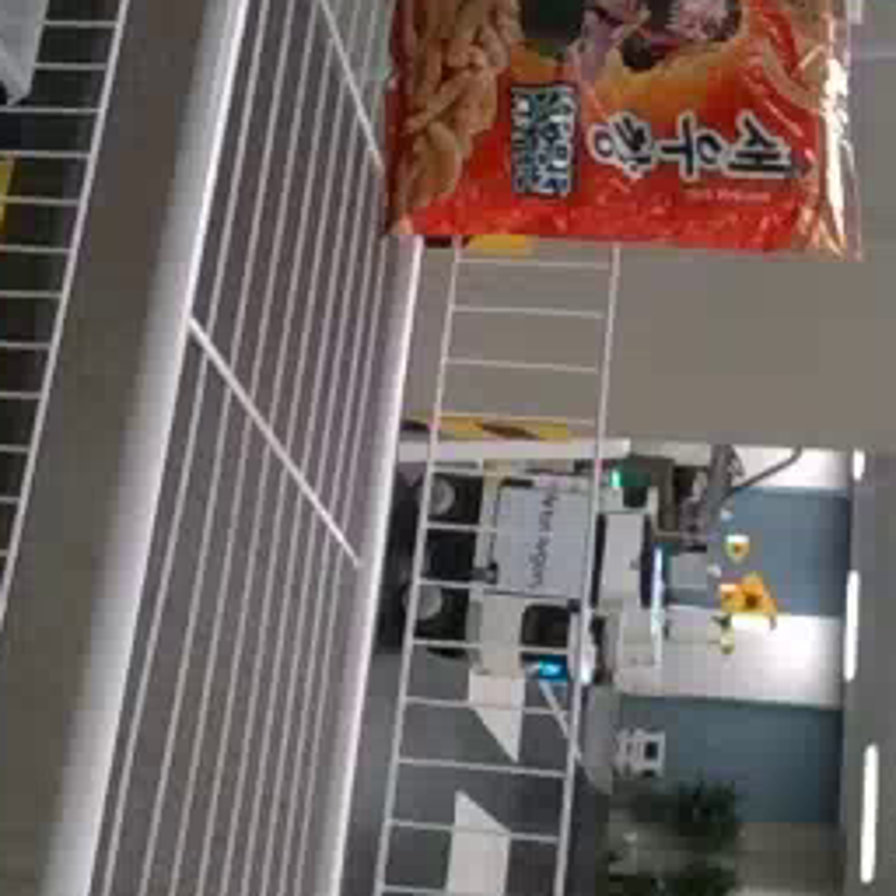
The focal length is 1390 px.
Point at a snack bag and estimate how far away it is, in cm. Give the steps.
Pixel: (687, 124)
Endpoints: (395, 63), (846, 83)
Size in pixels = sqrt((846 - 395)^2 + (83 - 63)^2) = 451 px
True size ≈ 20.5 cm
Distance = focal length * true size / size in pixels = 1390 * 20.5 / 451 = 63.2 cm
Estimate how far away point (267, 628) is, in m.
0.493
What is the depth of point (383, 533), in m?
0.619
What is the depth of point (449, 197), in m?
0.603
